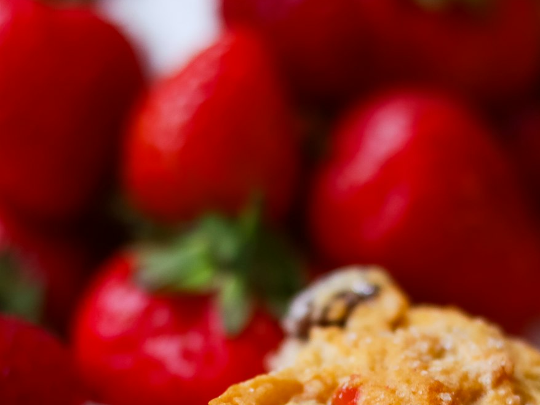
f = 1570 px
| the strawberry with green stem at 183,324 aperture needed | 33 millimeters |
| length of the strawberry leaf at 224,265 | 24 millimeters |
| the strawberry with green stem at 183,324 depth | 220 millimeters |
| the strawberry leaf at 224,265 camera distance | 225 millimeters |
